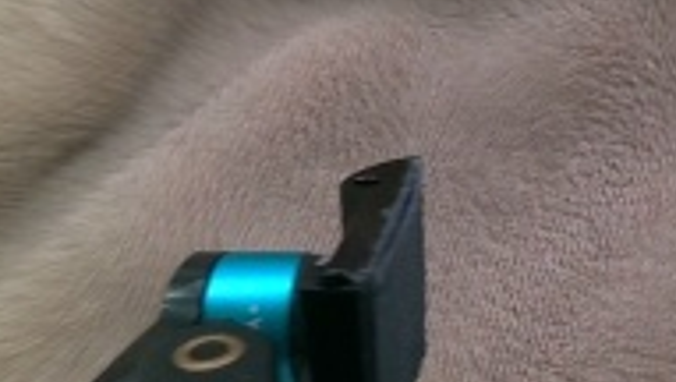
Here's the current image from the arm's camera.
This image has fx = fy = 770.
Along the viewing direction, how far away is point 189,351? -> That's 74 mm.
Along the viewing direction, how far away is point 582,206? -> That's 173 mm.
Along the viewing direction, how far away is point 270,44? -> That's 204 mm.
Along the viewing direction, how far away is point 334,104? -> That's 188 mm.
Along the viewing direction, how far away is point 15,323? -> That's 164 mm.
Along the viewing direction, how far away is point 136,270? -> That's 169 mm.
